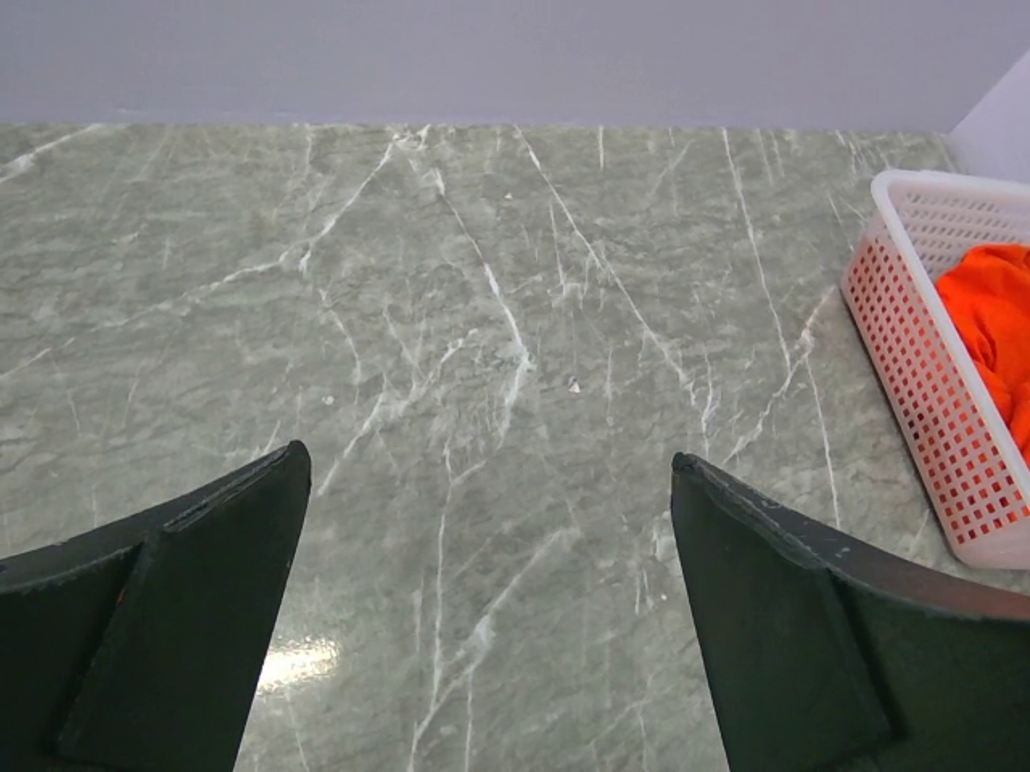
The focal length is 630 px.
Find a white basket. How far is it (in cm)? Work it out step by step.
Pixel: (935, 216)
Opposite edges: (935, 172), (935, 510)
Size in the image = 510 - 172 = 338 px
True size: about 28.5 cm
Depth = focal length * true size / size in the image = 630 * 28.5 / 338 = 53.1 cm
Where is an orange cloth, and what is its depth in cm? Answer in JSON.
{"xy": [985, 293], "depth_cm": 58.5}
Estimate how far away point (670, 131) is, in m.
0.66
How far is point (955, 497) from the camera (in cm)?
46.0
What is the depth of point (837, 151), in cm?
71.1
